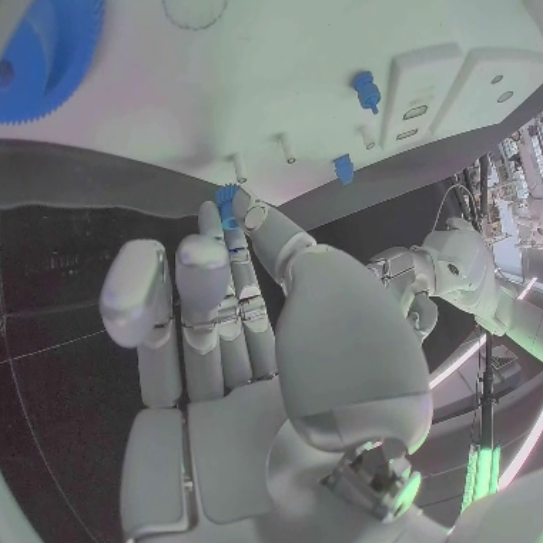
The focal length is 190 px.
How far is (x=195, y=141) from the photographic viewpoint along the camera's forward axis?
0.112 m

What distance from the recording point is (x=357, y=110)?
11.8cm

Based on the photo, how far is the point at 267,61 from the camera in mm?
71

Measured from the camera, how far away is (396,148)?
0.612ft

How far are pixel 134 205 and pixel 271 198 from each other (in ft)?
0.578

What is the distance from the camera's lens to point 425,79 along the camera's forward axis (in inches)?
2.98

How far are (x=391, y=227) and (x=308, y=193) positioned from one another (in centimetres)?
54.3

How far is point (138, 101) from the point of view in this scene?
0.067 m

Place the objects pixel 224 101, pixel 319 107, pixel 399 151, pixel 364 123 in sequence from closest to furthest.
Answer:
pixel 224 101 < pixel 319 107 < pixel 364 123 < pixel 399 151

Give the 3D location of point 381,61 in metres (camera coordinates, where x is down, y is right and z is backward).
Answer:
(-0.099, 0.063, -0.074)

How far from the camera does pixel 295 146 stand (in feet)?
0.504

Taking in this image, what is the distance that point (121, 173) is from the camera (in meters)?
0.108

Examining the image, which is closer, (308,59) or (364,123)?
(308,59)

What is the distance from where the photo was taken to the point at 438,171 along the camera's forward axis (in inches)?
13.18

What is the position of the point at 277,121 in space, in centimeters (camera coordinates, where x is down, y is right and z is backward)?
(-8.3, 0.3, -11.8)

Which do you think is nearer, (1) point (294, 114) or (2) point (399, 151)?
(1) point (294, 114)

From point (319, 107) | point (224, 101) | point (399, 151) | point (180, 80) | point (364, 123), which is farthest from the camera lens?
point (399, 151)

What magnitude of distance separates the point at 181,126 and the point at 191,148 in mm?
23

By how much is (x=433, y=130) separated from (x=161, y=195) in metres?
0.291

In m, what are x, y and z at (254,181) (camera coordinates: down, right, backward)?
(-0.079, -0.019, -0.201)

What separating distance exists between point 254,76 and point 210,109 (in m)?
0.029

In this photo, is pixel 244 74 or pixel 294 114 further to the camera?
pixel 294 114

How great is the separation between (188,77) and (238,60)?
0.95 inches
